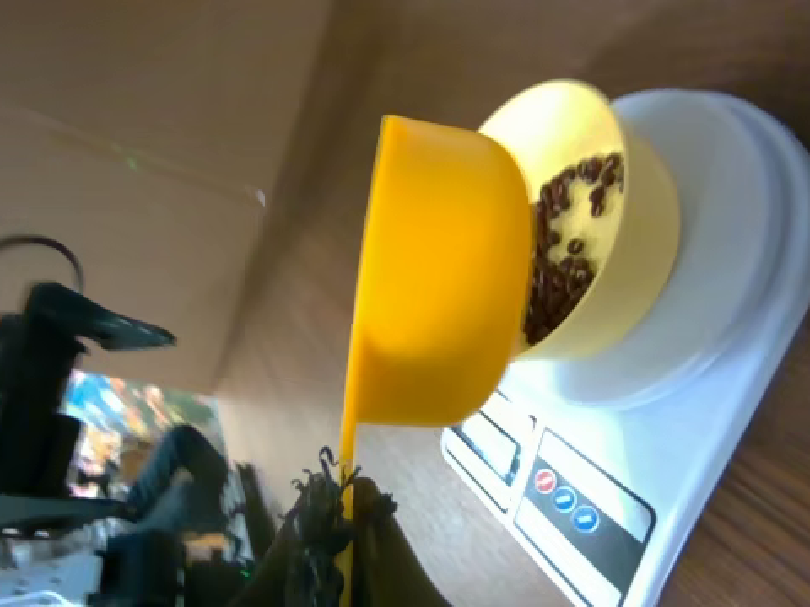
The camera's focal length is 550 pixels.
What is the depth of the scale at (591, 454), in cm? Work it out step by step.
Real size ≈ 21.5 cm
Edges: (530, 555), (760, 110)
Apparent size = √((760 - 530)² + (555 - 110)²) = 501 px
Depth = focal length · real size / apparent size = 550 · 21.5 / 501 = 23.6 cm
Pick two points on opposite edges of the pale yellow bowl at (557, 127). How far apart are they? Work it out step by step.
Real size ≈ 10.5 cm
Edges: (564, 80), (609, 345)
Apparent size = √((609 - 564)² + (345 - 80)²) = 269 px
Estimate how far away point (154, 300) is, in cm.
101.2
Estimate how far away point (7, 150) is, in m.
0.866
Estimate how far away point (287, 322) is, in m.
0.735
